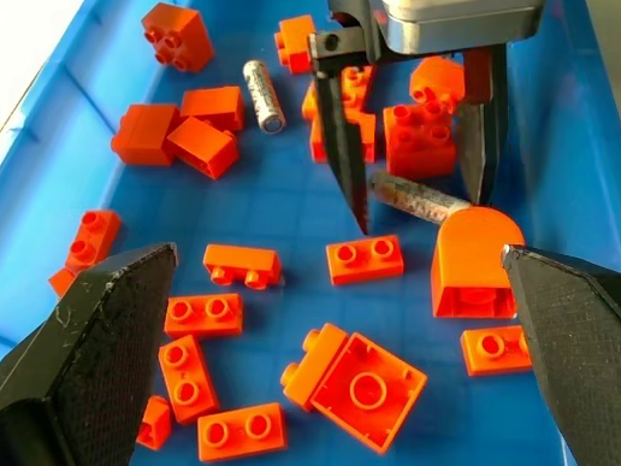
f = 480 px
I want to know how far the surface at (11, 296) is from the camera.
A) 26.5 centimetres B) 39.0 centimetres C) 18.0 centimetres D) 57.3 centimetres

C

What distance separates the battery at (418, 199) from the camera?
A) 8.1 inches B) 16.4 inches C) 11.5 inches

A

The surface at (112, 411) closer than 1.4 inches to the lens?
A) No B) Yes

A

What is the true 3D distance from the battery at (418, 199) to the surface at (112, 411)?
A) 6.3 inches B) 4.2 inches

A

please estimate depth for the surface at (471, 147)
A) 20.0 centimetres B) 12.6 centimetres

A

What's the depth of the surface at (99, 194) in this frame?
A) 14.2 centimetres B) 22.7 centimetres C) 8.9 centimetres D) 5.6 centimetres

B

